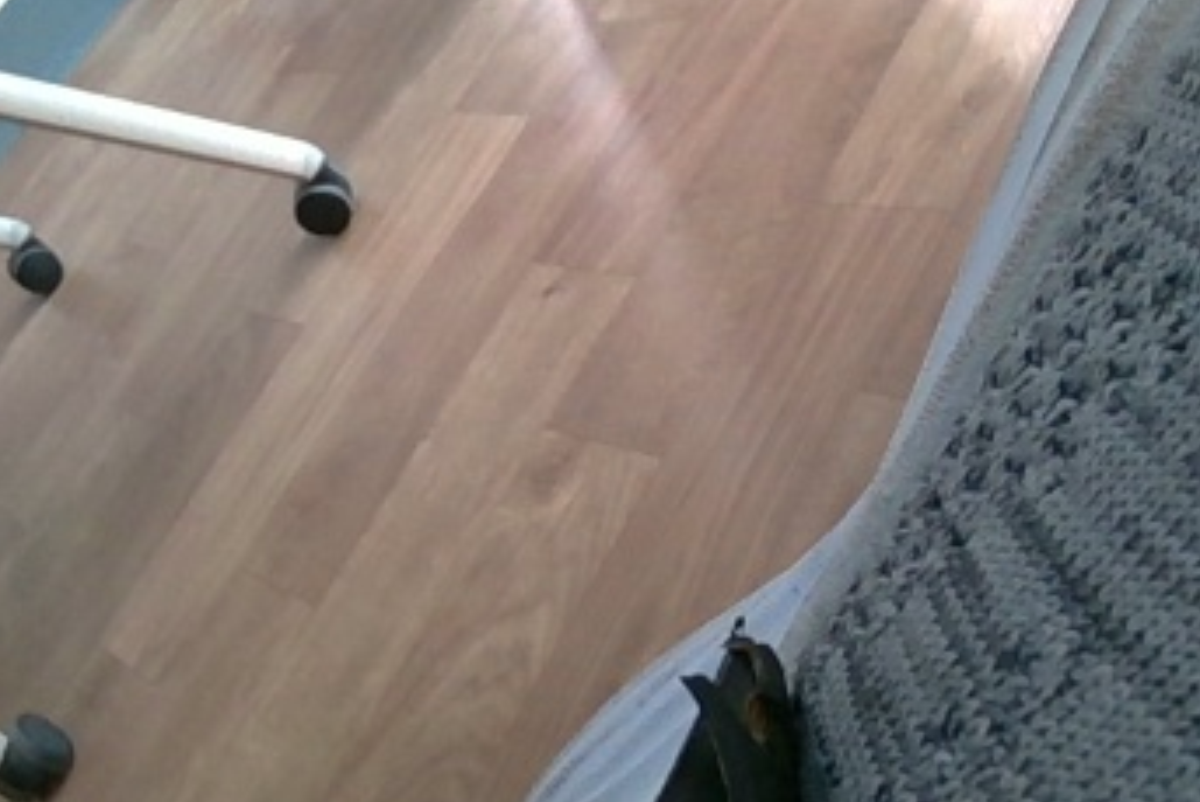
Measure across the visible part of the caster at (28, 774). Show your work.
Real size ~ 5.4 cm
Edge pixels: (15, 801), (52, 726)
Size in the image = sqrt((52 - 15)**2 + (801 - 726)**2) = 84 px
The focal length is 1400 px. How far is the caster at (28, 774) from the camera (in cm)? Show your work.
Depth = focal length * real size / size in the image = 1400 * 5.4 / 84 = 90.0 cm
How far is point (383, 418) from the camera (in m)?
0.992
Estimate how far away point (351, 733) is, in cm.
83.0
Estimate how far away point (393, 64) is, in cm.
131.1
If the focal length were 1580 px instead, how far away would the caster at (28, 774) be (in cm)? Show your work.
Depth = focal length * real size / size in the image = 1580 * 5.4 / 84 = 101.6 cm
